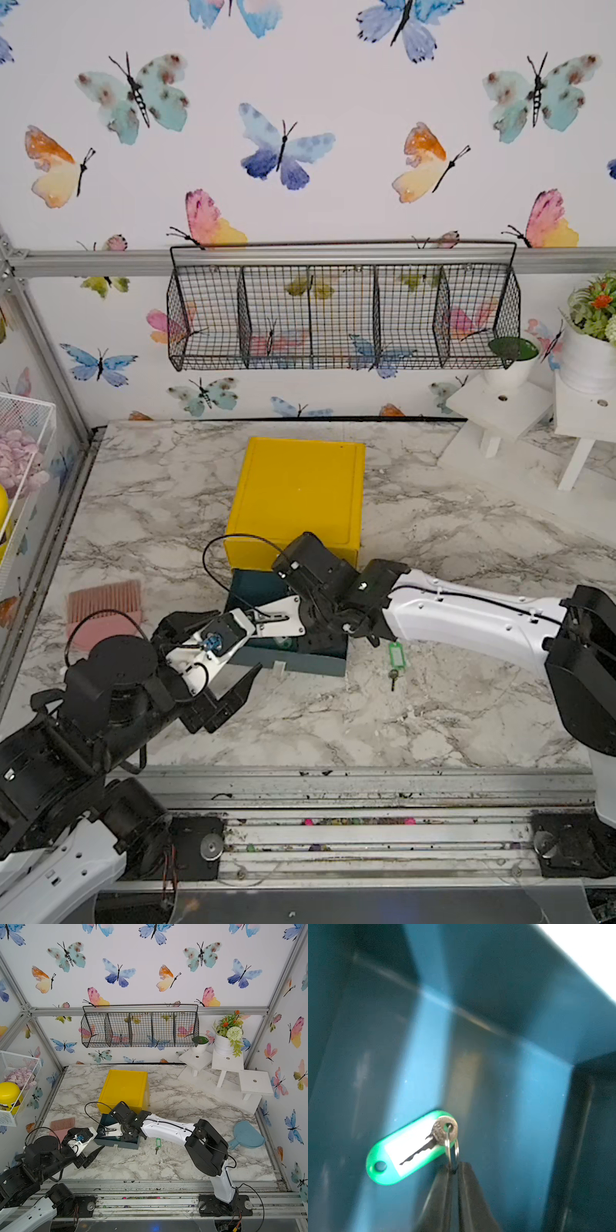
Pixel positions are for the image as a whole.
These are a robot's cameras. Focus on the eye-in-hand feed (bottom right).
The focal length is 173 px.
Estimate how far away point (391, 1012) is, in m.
0.09
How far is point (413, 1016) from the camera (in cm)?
9.1
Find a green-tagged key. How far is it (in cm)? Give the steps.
Pixel: (407, 1151)
Opposite edges: (400, 1128), (422, 1167)
Span in pixels = √((422 − 400)² + (1167 − 1128)²) = 45 px
True span ≈ 2.3 cm
Depth = focal length × true span / span in pixels = 173 × 2.3 / 45 = 8.8 cm
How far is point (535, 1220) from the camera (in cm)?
13.2
